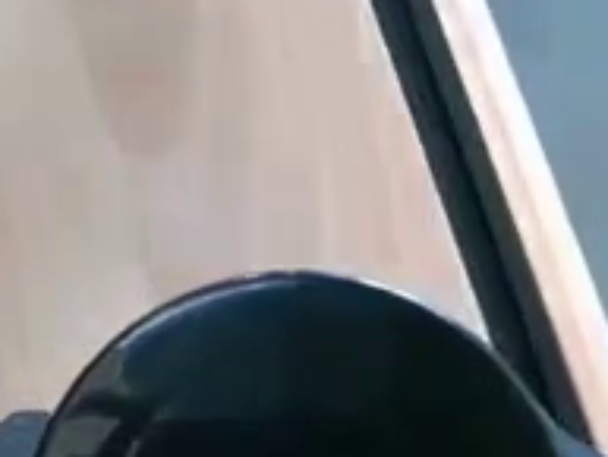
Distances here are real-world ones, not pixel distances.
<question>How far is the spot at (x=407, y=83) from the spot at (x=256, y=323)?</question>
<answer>7.8 inches or so.</answer>
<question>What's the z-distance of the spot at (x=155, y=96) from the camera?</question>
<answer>Depth: 9.5 inches.</answer>
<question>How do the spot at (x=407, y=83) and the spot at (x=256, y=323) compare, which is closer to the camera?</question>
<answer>That would be the spot at (x=256, y=323).</answer>
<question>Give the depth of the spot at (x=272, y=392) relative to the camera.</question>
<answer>3.1 inches from the camera.</answer>
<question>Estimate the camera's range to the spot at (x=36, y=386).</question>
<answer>Maybe 8.5 inches.</answer>
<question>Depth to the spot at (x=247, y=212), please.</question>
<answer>Approximately 9.2 inches.</answer>
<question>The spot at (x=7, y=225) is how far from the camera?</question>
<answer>Around 8.9 inches.</answer>
